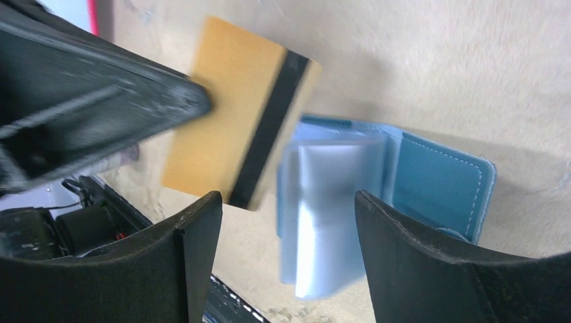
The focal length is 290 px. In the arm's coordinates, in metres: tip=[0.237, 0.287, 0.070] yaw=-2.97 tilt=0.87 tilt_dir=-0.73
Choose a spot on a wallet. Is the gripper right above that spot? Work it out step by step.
Wallet: pixel (347, 156)
Spot straight below the gripper: (287, 196)
Offset right in the image ≈ 0.022 m
Offset up in the image ≈ 0.020 m
Image right, in the arm's axes = (cos(yaw), sin(yaw)) = (cos(-2.97), sin(-2.97)) = (-0.985, -0.171)
Image up, in the arm's axes = (-sin(yaw), cos(yaw)) = (0.171, -0.985)
Move = offset right · image right + offset up · image up = 0.022 · (-0.985, -0.171) + 0.020 · (0.171, -0.985) = (-0.018, -0.023) m
Target = tip + move = (0.237, 0.287) + (-0.018, -0.023) = (0.219, 0.264) m
Distance to move = √((-0.018)² + (-0.023)²) = 0.029 m
Lined up (within 0.02 m)? 0.029 ≥ 0.02, so no
